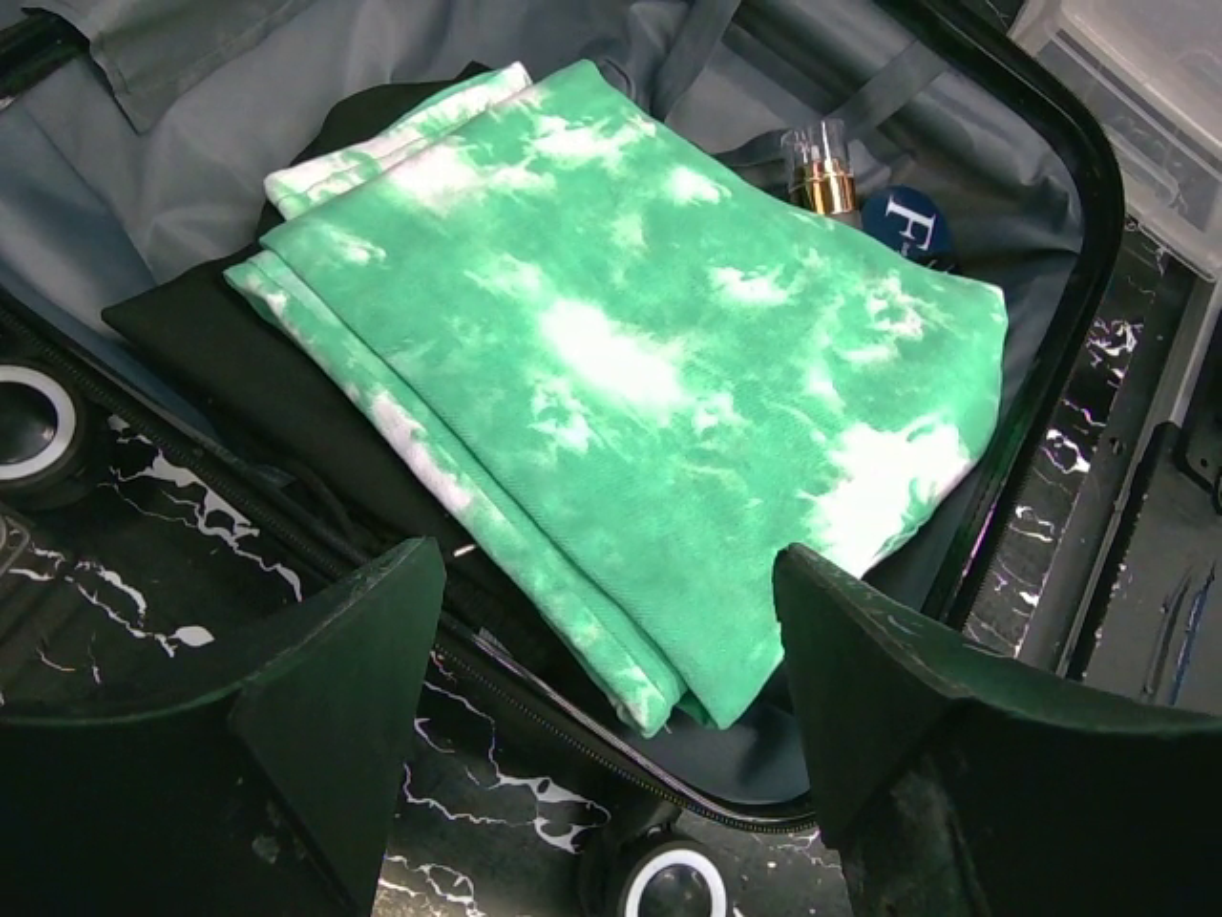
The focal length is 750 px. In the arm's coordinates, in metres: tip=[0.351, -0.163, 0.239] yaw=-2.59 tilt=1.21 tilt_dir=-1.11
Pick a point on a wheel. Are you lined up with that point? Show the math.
Wheel: pixel (663, 877)
Spot straight below the gripper: (516, 633)
Error right in the image ~ 0.070 m
Error up in the image ~ -0.092 m
Image right, in the arm's axes = (cos(yaw), sin(yaw)) = (cos(-2.59), sin(-2.59)) = (-0.852, -0.524)
Image up, in the arm's axes = (-sin(yaw), cos(yaw)) = (0.524, -0.852)
Move = error right * image right + error up * image up = 0.070 * (-0.852, -0.524) + (-0.092) * (0.524, -0.852) = (-0.108, 0.042) m
New position = tip + move = (0.351, -0.163) + (-0.108, 0.042) = (0.243, -0.121) m
Distance to move = sqrt((-0.108)**2 + 0.042**2) = 0.116 m
Lined up (within 0.02 m)? 0.116 >= 0.02, so no
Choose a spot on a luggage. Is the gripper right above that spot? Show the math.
Luggage: pixel (138, 163)
Spot straight below the gripper: (516, 633)
Error right in the image ~ -0.175 m
Error up in the image ~ 0.197 m
Image right, in the arm's axes = (cos(yaw), sin(yaw)) = (cos(-2.59), sin(-2.59)) = (-0.852, -0.524)
Image up, in the arm's axes = (-sin(yaw), cos(yaw)) = (0.524, -0.852)
Move = error right * image right + error up * image up = -0.175 * (-0.852, -0.524) + 0.197 * (0.524, -0.852) = (0.252, -0.076) m
New position = tip + move = (0.351, -0.163) + (0.252, -0.076) = (0.603, -0.239) m
Distance to move = sqrt(0.252**2 + (-0.076)**2) = 0.263 m
Lined up (within 0.02 m)? 0.263 >= 0.02, so no
